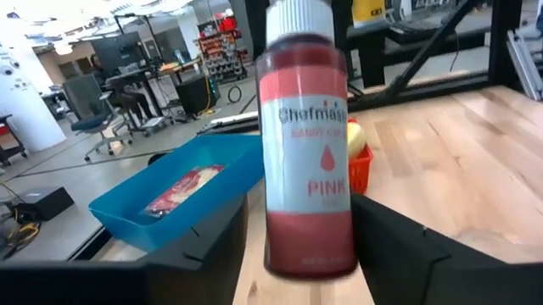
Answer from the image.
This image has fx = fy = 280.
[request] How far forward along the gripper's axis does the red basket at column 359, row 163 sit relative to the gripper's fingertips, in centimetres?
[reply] 23.8 centimetres along the approach axis.
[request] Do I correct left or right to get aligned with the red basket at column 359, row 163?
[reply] The answer is right.
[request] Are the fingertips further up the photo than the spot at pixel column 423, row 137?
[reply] No.
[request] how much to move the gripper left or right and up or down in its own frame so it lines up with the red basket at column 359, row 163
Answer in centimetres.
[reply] It's 10.1 centimetres right and 7.8 centimetres down.
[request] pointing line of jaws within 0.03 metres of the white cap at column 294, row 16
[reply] No.
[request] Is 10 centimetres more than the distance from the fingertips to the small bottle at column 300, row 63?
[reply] Yes.
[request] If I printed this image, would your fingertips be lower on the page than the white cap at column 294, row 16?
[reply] Yes.
